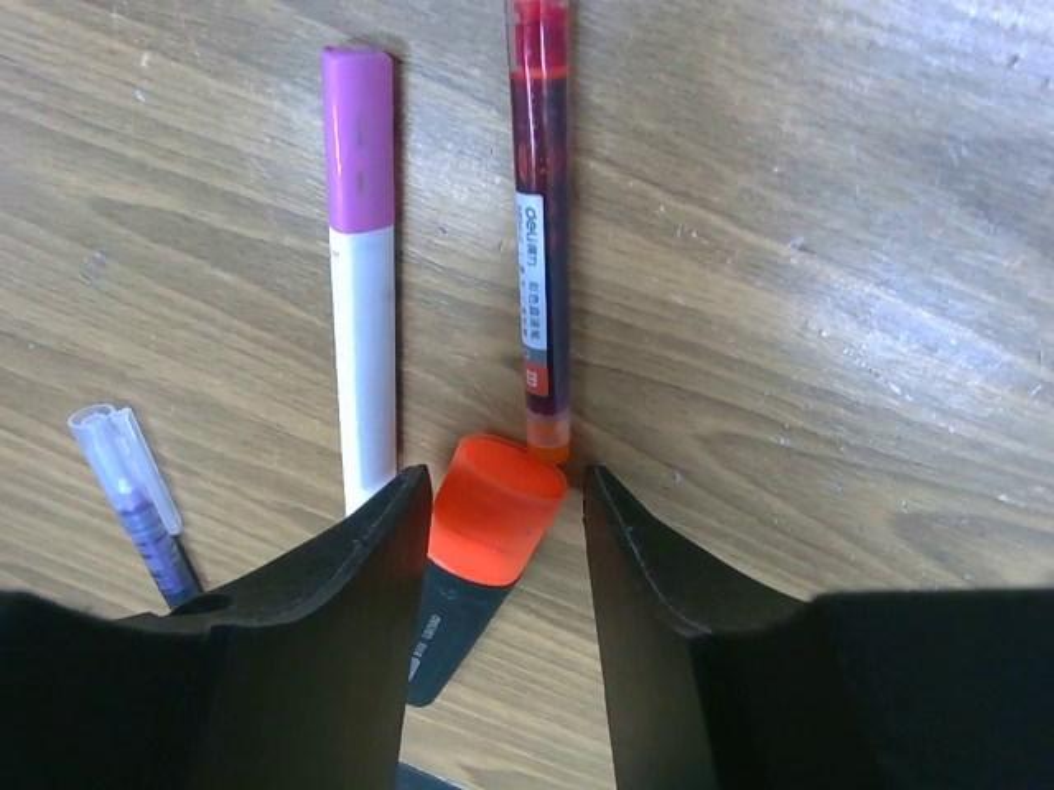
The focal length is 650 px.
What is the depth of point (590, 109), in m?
0.110
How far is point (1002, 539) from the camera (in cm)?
13.5
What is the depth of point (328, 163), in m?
0.116
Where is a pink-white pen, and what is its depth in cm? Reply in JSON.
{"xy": [356, 74], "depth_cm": 10.7}
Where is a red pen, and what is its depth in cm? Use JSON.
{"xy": [539, 37], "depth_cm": 9.8}
